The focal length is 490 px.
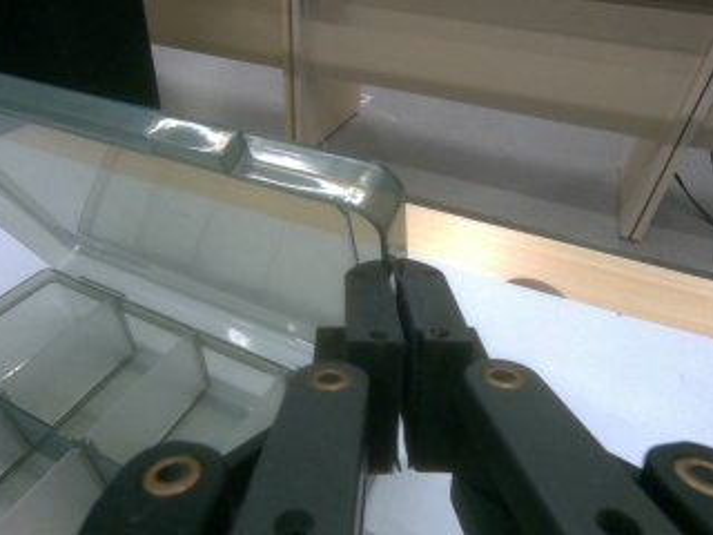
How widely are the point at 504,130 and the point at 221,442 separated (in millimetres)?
2251

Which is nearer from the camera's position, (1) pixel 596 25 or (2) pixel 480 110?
(1) pixel 596 25

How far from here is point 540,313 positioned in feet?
0.989

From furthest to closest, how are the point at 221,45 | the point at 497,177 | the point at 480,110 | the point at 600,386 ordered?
the point at 480,110, the point at 497,177, the point at 221,45, the point at 600,386

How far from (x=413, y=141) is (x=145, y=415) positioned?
6.532ft

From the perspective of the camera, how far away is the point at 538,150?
2081 millimetres

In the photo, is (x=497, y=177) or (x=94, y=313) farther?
(x=497, y=177)

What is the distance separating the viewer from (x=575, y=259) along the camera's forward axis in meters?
0.381

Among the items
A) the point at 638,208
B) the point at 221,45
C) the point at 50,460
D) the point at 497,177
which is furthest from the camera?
the point at 497,177

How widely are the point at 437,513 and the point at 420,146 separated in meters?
1.946

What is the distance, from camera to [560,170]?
76.64 inches

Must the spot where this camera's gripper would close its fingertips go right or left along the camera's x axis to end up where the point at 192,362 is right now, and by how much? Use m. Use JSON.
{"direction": "left", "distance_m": 0.083}

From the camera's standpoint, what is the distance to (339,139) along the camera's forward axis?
6.691 feet

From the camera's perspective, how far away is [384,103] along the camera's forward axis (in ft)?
7.788

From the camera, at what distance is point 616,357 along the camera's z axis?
27.5 centimetres

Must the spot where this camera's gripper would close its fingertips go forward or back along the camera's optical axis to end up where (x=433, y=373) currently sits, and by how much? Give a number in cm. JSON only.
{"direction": "back", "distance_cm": 3.6}

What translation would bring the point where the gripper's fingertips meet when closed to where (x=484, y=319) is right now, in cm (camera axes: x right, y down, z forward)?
(7.1, 2.5, 18.2)

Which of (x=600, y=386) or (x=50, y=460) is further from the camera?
(x=600, y=386)

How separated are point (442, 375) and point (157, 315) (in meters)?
0.184

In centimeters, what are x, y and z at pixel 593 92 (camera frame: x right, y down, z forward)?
(67.6, -49.8, 138.7)

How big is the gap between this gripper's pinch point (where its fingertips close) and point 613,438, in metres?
0.187

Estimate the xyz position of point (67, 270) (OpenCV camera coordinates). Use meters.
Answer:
(-0.147, 0.002, 0.243)

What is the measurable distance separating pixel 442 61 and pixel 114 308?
4.812 ft

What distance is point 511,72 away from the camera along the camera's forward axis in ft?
4.717

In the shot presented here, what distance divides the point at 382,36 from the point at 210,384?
149.7 centimetres

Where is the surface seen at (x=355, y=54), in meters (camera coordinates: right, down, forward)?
(-0.004, -0.695, 1.582)

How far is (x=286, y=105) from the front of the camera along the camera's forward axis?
1.746 metres
